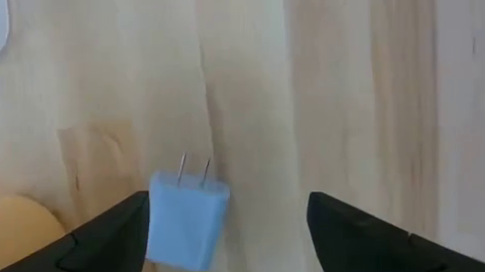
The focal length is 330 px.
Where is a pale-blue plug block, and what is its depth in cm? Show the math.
Pixel: (189, 221)
Edges: (174, 266), (196, 156)
Span in pixels = √((196 − 174)² + (266 − 156)²) = 112 px
True span ≈ 6.1 cm
Distance = focal length × true span / span in pixels = 330 × 6.1 / 112 = 18.0 cm
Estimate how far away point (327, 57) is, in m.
0.173
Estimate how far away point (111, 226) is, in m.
0.078
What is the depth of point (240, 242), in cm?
19.5
